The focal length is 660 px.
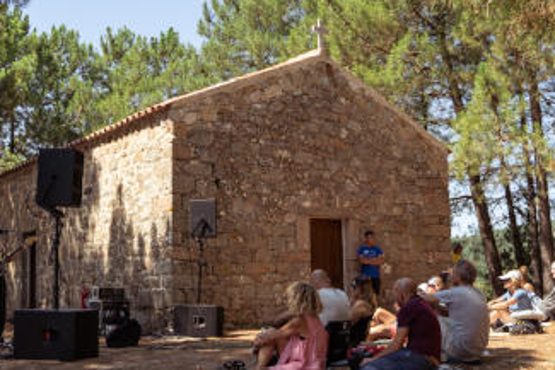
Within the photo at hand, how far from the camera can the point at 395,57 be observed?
54.0 ft

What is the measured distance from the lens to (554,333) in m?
7.95

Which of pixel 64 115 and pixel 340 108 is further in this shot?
pixel 64 115

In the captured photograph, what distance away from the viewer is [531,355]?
6.10 m

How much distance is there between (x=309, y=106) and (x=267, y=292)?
3.36m

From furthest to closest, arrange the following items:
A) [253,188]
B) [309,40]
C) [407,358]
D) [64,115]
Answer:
[64,115] > [309,40] > [253,188] > [407,358]

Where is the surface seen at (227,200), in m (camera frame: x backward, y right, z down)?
(-10.26, -0.78, 0.25)

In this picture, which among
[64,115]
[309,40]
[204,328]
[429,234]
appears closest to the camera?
[204,328]

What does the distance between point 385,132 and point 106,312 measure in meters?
6.76

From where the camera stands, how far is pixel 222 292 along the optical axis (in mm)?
9968

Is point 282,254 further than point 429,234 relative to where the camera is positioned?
No

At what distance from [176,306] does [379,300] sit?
4.12 metres

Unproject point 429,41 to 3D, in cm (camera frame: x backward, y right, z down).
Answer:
(-1706, 377, -355)

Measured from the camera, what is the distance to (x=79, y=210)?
465 inches

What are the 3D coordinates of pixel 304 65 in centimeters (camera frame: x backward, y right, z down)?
(-1160, 46, -204)

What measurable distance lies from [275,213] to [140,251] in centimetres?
227

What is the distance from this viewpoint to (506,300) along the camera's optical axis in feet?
29.2

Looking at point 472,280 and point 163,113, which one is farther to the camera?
point 163,113

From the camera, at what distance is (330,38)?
17.9m

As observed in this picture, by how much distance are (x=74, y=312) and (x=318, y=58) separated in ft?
22.4

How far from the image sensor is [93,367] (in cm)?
619

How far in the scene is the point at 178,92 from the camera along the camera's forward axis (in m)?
23.4

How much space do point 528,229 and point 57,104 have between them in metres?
16.1
